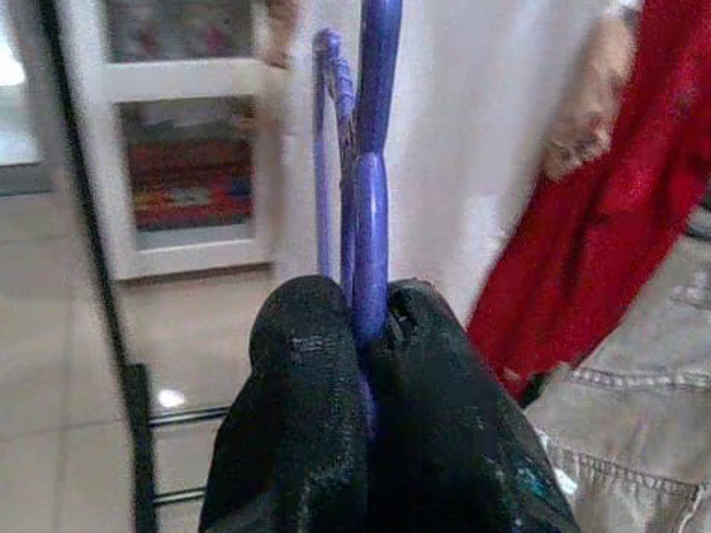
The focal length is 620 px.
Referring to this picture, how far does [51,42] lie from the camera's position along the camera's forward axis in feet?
1.564

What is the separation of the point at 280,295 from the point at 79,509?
907mm

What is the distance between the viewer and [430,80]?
1.972 feet

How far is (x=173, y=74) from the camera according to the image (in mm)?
932

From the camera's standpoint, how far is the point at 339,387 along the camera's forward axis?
0.219 feet

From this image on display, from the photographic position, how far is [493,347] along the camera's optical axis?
81.8cm

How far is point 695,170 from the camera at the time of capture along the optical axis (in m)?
0.689

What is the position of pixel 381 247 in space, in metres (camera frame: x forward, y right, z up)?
(0.083, 0.004, 0.002)

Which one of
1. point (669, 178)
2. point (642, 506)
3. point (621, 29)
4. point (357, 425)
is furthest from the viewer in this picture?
point (642, 506)

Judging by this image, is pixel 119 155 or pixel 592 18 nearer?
pixel 592 18

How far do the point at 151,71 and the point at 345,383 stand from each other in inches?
37.95

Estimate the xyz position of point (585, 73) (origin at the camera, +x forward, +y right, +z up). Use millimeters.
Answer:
(522, 192, 162)

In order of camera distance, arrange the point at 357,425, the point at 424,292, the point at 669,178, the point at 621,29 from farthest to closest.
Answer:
the point at 669,178 → the point at 621,29 → the point at 424,292 → the point at 357,425

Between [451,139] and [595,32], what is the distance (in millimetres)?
164

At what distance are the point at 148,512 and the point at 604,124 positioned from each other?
72.8 centimetres

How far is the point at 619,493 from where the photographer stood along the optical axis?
0.945 m

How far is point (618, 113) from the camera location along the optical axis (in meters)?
0.604

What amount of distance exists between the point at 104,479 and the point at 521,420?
93.6cm

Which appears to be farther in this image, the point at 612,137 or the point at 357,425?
the point at 612,137

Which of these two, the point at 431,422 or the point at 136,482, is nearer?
the point at 431,422

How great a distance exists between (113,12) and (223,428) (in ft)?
3.318

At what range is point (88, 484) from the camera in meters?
0.861

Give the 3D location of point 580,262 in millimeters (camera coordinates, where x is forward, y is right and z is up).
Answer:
(708, 255, 4)
